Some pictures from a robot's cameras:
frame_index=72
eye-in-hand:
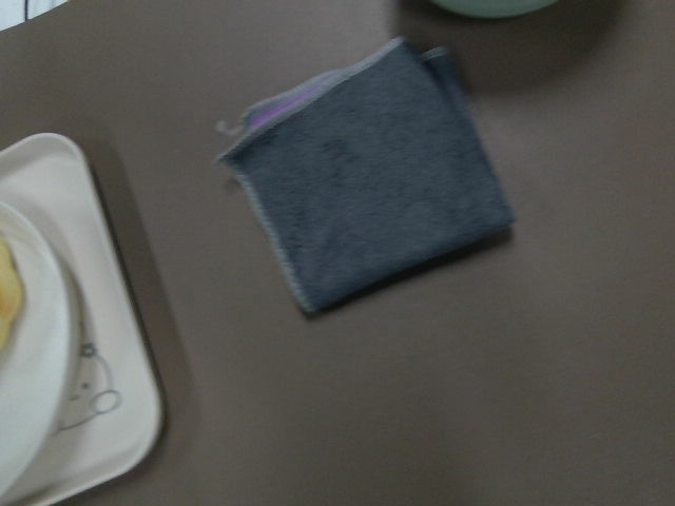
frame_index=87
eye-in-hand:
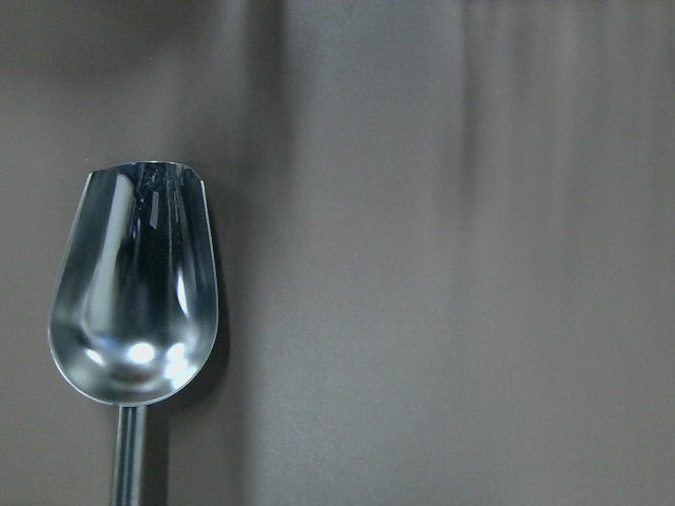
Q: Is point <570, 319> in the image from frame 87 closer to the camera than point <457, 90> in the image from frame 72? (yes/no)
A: No
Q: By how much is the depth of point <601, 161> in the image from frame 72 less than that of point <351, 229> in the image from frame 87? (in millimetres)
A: 65mm
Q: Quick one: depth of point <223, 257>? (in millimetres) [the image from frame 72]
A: About 297mm
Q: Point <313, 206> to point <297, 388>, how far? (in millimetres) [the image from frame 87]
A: About 125mm
